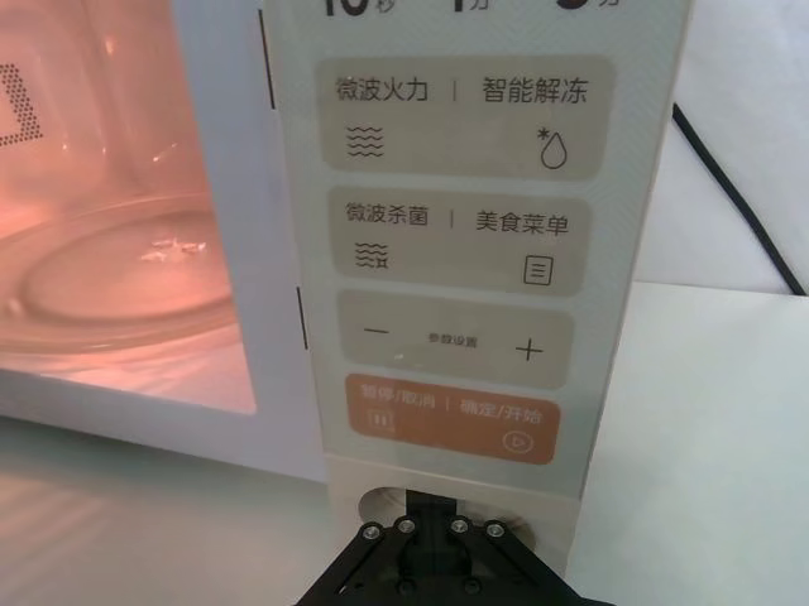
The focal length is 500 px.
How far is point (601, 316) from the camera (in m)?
0.11
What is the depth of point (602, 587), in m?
0.19
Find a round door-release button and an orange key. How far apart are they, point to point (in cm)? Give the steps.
Round door-release button: pixel (381, 505), depth ≈ 17.4 cm
Orange key: pixel (449, 419), depth ≈ 13.8 cm
Difference across the image ≈ 4.3 cm
Depth difference = 17.4 − 13.8 = 3.6 cm
Straight-line distance = √(difference across the image² + depth difference²) = √(4.3² + 3.6²) = 5.6 cm
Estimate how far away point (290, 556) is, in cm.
20.1
